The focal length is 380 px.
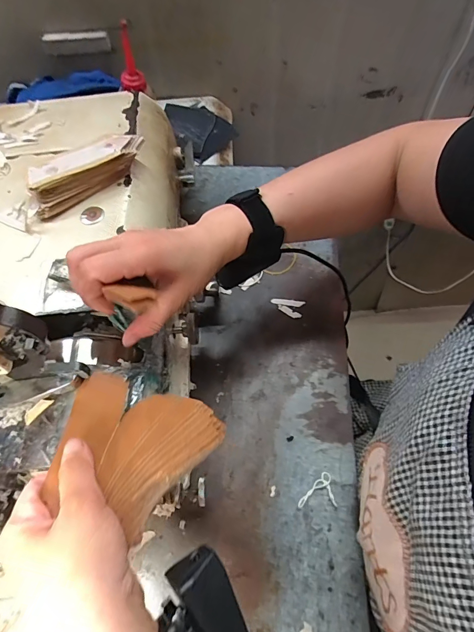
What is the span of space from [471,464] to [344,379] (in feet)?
0.760

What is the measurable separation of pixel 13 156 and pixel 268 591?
52.5cm

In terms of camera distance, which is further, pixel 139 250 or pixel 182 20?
pixel 182 20

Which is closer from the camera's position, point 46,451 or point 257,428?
point 46,451

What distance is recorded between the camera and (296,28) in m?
0.558

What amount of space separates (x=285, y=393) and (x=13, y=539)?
0.286m

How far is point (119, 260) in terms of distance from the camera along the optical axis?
27.1cm

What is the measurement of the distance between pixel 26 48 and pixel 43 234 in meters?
0.449

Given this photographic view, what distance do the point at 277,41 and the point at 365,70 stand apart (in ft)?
0.511

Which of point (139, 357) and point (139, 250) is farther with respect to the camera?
point (139, 357)

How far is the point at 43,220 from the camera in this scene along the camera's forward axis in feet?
1.243

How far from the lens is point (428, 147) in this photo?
33.2cm

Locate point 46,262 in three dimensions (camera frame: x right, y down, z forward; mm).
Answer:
(-181, -51, 360)

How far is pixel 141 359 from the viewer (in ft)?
1.065

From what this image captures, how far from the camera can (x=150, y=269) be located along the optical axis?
28.4cm

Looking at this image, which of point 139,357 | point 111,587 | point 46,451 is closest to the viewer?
point 111,587

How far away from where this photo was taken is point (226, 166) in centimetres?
59.4

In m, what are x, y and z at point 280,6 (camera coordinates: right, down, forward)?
(0.062, -0.436, 0.532)

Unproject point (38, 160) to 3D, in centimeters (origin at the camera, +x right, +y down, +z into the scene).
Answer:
(-22.6, -17.7, 43.1)

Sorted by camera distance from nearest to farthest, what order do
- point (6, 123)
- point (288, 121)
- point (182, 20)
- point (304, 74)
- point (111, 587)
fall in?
point (111, 587) → point (6, 123) → point (182, 20) → point (304, 74) → point (288, 121)

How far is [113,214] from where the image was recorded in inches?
15.06

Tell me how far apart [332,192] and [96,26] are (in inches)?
20.08

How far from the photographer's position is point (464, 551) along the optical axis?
18.8cm
